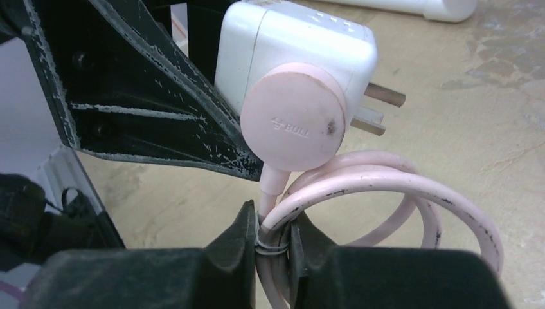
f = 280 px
(1) Please tell me the depth of the pink round plug seen at (294, 106) as seen from the camera.
Solution: That's 3.6 inches.
(2) Does the pink round plug seen at (294, 106) measure less than 0.9 inches from side to side? (Y/N)
Solution: N
